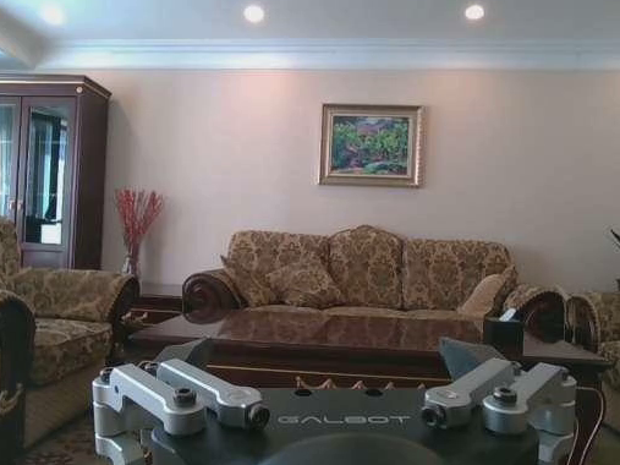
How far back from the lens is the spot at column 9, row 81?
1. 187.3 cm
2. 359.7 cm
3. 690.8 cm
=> 2. 359.7 cm
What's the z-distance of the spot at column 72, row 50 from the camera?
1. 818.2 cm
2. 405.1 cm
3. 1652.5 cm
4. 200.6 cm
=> 2. 405.1 cm
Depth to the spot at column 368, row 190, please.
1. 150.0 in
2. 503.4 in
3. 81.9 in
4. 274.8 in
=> 1. 150.0 in
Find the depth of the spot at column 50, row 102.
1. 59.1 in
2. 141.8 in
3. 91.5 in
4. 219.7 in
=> 2. 141.8 in
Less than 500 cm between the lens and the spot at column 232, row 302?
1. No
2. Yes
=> 2. Yes
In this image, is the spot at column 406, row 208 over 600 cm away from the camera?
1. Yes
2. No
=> 2. No
